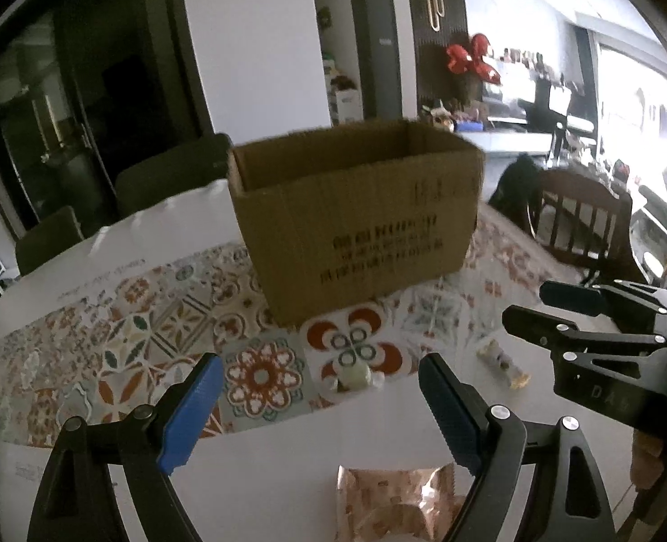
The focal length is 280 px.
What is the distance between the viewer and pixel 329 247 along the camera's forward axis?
0.228m

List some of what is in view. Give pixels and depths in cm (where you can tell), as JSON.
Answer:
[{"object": "white tabletop", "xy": [252, 484], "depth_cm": 16.4}, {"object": "clear wrapper", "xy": [356, 376]}, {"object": "flowery tile-patterned cloth", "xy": [153, 331], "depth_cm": 28.7}, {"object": "shiny pink-and-gold crinkly snack bag", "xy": [394, 508], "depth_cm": 12.3}, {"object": "open brown cardboard box", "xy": [360, 209], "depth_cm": 21.2}]

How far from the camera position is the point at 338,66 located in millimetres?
3152

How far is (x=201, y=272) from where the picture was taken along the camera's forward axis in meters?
0.361

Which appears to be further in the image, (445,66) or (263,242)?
(445,66)

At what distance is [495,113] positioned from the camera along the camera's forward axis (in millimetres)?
2261

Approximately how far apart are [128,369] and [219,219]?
1.010ft

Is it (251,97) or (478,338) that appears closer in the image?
(478,338)

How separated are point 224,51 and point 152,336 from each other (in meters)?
1.288

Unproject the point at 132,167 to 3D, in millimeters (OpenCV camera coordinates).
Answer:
(-541, -291, 571)

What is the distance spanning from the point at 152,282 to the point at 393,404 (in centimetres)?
37.0

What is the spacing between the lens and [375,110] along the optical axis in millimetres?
3070

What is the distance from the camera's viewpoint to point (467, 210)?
0.824 feet

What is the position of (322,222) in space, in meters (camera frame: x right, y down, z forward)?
(-0.009, -0.037, 0.209)

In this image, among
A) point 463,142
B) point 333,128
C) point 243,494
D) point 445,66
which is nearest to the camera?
point 243,494

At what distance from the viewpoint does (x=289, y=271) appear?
231 millimetres

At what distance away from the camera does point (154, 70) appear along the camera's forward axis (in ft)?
3.030

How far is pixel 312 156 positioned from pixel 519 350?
31.5 centimetres
